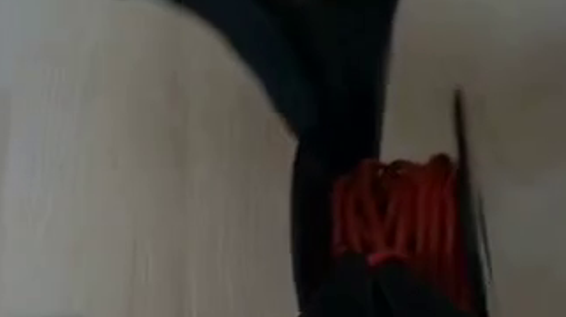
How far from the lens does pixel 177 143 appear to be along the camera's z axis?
0.732 feet

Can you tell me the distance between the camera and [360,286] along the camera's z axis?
0.285 feet

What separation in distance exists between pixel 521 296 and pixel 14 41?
0.789 ft

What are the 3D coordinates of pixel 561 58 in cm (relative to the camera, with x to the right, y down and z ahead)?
(8.9, -3.2, 17.7)

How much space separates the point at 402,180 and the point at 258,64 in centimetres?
4.2

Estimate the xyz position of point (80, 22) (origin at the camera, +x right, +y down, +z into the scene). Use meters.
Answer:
(-0.088, -0.060, 0.259)

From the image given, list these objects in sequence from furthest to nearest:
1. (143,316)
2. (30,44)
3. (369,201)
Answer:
(30,44)
(143,316)
(369,201)

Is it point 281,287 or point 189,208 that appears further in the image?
point 189,208

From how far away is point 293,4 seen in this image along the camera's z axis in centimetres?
12.1

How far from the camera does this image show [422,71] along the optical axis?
193mm

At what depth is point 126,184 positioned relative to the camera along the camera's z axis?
0.23m

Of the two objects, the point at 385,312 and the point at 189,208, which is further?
the point at 189,208

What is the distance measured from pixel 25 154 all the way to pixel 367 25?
0.593 ft

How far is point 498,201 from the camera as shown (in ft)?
0.57

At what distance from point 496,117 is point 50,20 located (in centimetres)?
20.0

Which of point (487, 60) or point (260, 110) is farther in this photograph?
point (260, 110)

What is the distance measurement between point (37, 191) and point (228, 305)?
0.331 feet

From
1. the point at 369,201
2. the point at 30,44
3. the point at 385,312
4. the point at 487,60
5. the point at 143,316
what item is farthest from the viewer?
the point at 30,44

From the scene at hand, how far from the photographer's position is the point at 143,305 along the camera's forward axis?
21.0 centimetres

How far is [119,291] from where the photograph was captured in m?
0.22

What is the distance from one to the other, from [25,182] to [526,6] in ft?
0.68

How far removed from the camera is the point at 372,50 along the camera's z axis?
129 millimetres

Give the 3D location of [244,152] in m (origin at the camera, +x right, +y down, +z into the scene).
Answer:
(-0.014, -0.002, 0.211)
